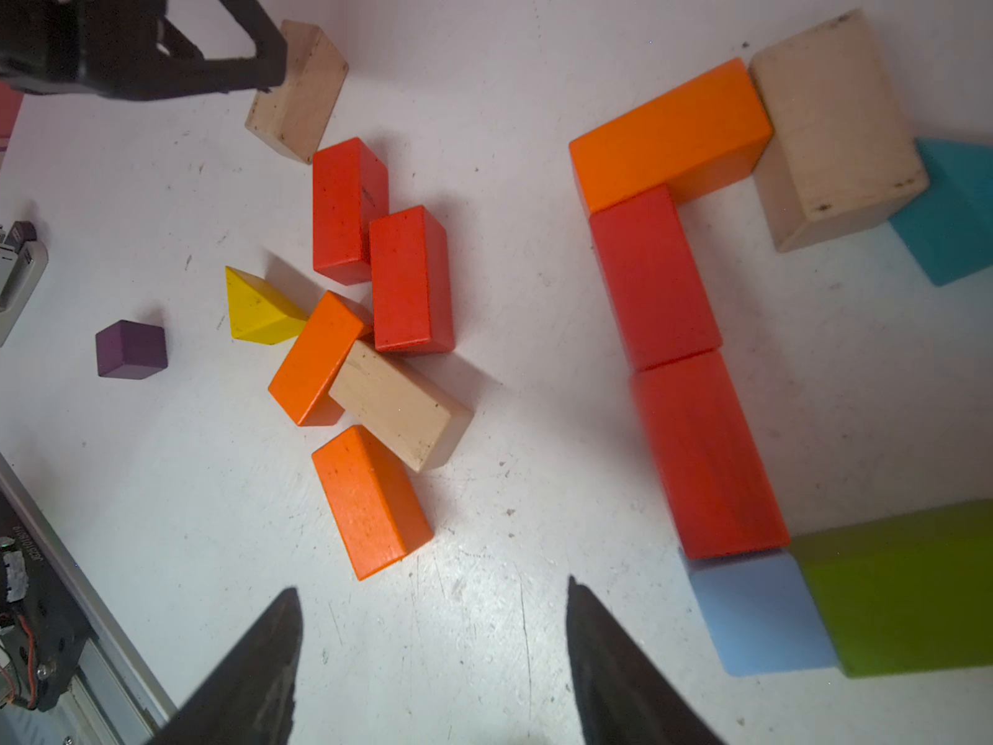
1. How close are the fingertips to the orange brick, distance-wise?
14.0 cm in a straight line.
